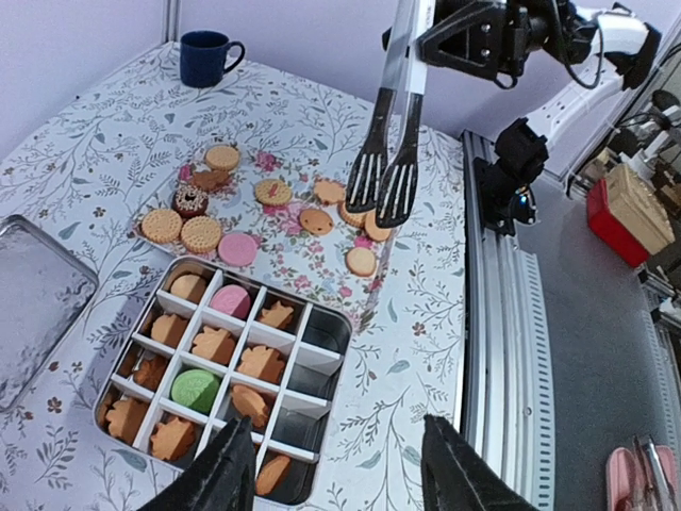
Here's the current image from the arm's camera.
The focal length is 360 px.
| range to the spot at pixel [508, 435] | 35.2 cm |
| range to the spot at pixel [154, 320] | 30.5 cm |
| range to the spot at pixel [612, 205] | 63.4 cm |
| range to the spot at pixel [213, 363] | 27.3 cm |
| range to the spot at pixel [419, 199] | 55.5 cm |
| range to the spot at pixel [73, 269] | 32.6 cm |
| distance between the spot at pixel [612, 205] and the spot at pixel [170, 122] | 88.0 cm |
